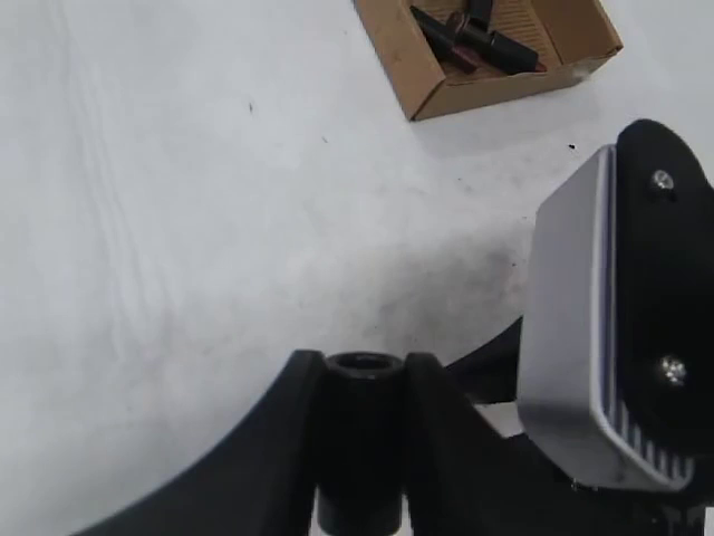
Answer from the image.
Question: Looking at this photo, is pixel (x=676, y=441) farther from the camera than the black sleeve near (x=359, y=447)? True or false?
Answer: True.

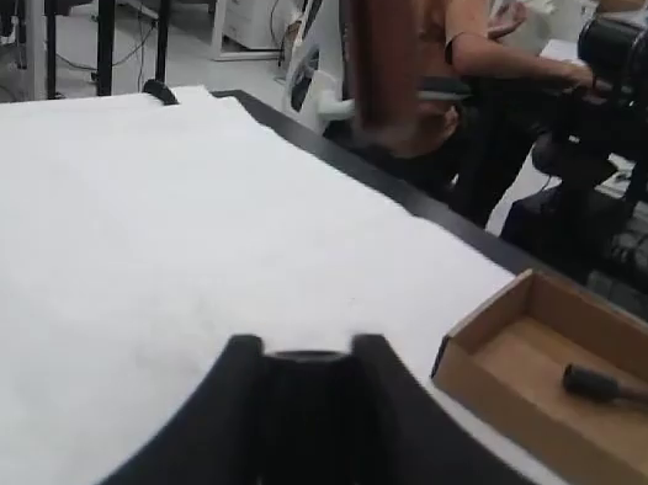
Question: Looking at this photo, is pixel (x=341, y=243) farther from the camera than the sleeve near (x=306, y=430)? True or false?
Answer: True.

